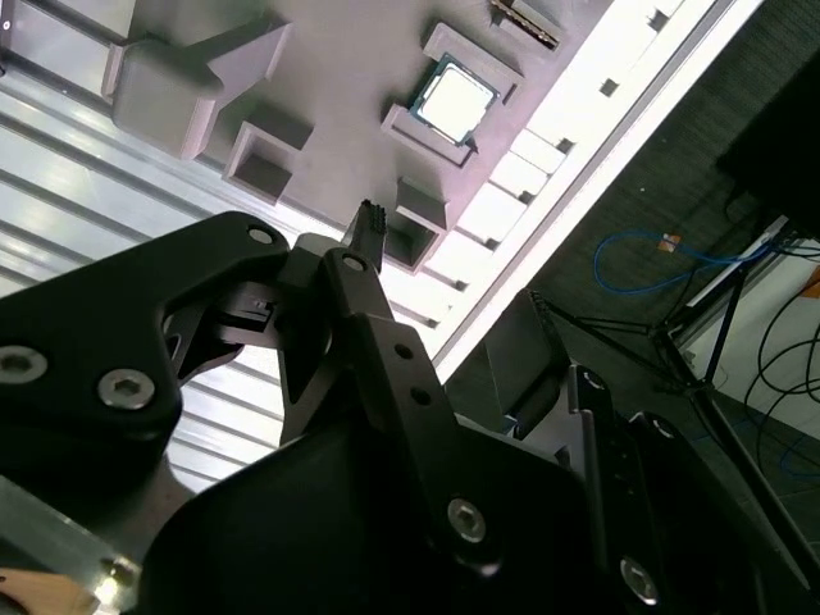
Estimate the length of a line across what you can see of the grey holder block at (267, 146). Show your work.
Actual size ~ 5.1 cm
Opposite edges: (247, 189), (284, 114)
Size in the image = sqrt((284 - 247)**2 + (189 - 114)**2) = 84 px
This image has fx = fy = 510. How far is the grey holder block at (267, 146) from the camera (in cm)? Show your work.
Depth = focal length * actual size / size in the image = 510 * 5.1 / 84 = 31.0 cm
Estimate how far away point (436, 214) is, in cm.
31.0
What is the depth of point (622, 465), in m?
0.093
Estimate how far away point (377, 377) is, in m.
0.084
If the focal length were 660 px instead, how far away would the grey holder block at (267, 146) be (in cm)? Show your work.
Depth = focal length * actual size / size in the image = 660 * 5.1 / 84 = 40.1 cm
